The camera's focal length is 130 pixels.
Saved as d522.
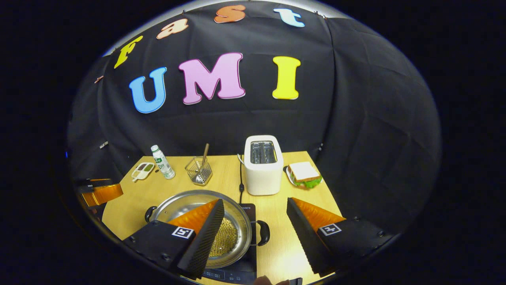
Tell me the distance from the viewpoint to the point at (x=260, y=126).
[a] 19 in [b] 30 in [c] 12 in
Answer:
[b]
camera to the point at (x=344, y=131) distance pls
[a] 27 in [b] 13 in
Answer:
[a]
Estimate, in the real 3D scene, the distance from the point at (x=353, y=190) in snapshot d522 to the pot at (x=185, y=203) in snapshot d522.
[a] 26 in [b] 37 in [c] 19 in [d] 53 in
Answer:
[b]
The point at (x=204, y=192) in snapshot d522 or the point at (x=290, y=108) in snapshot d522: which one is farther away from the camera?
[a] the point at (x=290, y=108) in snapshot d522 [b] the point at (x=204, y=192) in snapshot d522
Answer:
[a]
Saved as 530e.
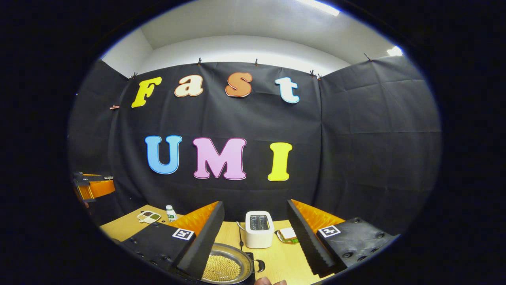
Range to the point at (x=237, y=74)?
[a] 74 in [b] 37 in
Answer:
[b]
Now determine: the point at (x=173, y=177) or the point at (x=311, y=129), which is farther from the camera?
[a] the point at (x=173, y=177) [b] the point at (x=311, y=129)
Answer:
[b]
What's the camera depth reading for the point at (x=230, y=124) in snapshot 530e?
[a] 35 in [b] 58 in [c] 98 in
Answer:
[a]
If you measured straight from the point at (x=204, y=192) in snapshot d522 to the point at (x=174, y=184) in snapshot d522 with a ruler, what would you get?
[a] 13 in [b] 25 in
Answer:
[a]
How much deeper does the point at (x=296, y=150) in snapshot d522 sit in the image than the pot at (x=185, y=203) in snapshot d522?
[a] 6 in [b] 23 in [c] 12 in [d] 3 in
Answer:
[b]
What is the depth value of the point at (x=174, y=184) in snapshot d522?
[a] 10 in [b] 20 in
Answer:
[b]
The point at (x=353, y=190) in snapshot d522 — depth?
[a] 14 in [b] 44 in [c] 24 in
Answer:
[c]
